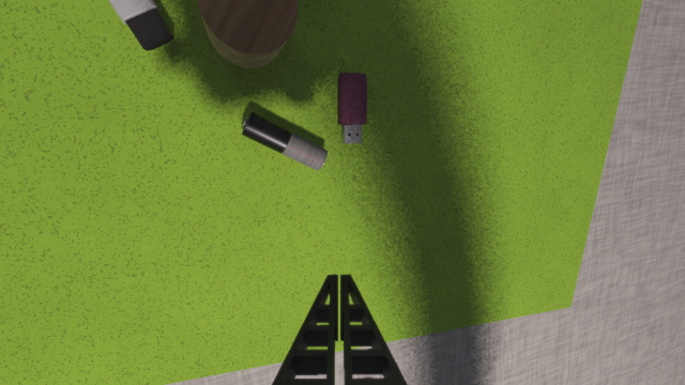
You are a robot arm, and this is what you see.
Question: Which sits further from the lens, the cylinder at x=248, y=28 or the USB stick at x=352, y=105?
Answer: the USB stick

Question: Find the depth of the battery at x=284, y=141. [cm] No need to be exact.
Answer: 18cm

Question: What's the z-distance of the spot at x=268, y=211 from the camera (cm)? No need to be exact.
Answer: 20cm

